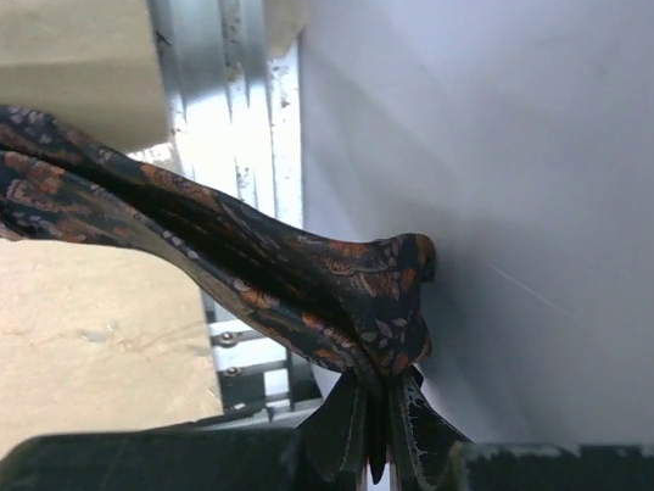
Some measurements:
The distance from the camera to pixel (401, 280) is 13.5 centimetres.
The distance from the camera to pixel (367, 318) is 12.8 centimetres.
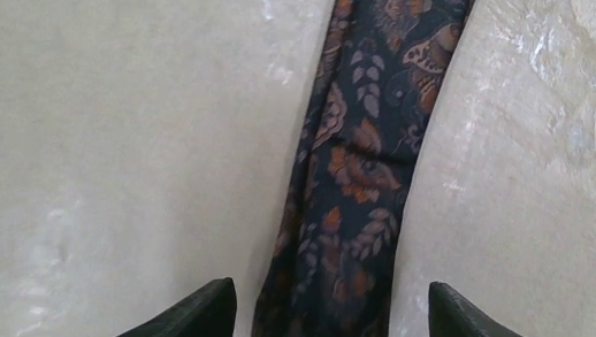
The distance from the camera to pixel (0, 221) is 16.4 centimetres.
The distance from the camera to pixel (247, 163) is 16.3 centimetres.
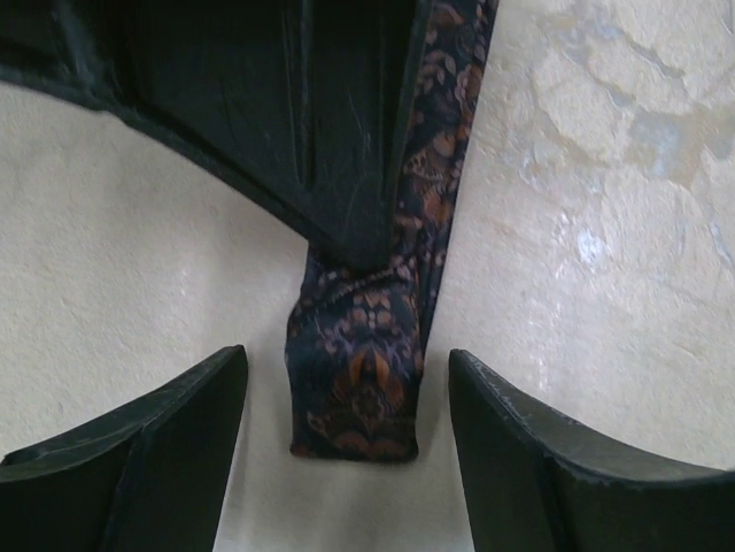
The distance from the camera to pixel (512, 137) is 16.8 centimetres.
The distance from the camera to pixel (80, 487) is 6.3 centimetres.
